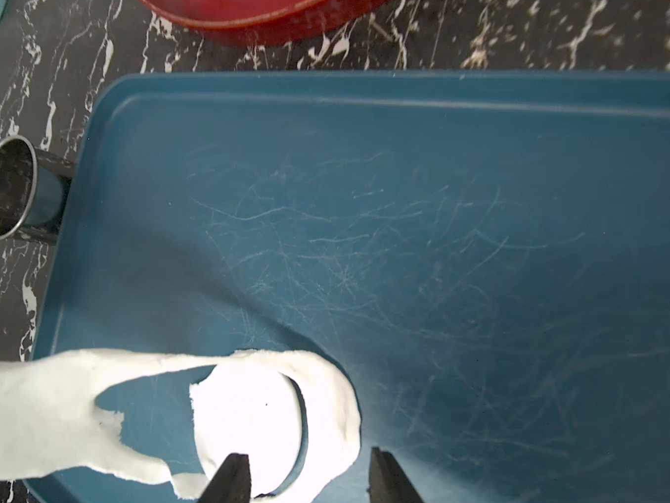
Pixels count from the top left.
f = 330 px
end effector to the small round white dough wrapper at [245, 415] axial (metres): 0.058
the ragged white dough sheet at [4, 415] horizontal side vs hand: left
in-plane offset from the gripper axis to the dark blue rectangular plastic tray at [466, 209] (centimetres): right 6.5, up 4.9
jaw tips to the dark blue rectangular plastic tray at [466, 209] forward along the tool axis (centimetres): 7.6
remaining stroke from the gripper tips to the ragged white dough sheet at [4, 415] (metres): 0.020
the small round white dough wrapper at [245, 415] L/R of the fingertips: left
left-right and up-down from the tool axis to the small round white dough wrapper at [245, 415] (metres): left 0.033, down 0.044
